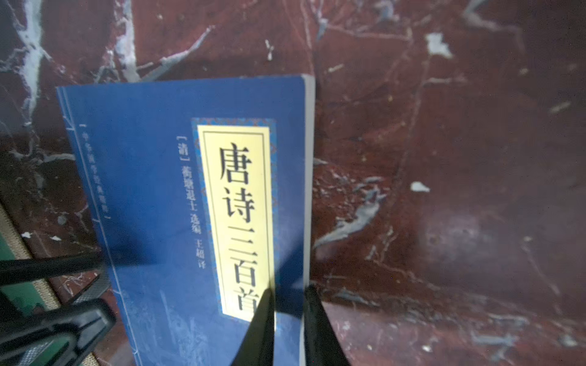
the point at <427, 122> range from camera ... 65 mm.
the point at <400, 249> distance from viewpoint ... 79 mm.
the point at <67, 57> observed depth ... 110 mm.
camera range to the point at <177, 293> ... 116 mm.
distance camera to the point at <450, 353> ... 84 mm.
farther target (the point at <261, 44>, the point at <62, 294>) ... The point at <62, 294>.
the point at <400, 249> → the point at <177, 293> length ... 117 mm.
true distance the point at <62, 294> to the point at <450, 353> ... 314 mm.
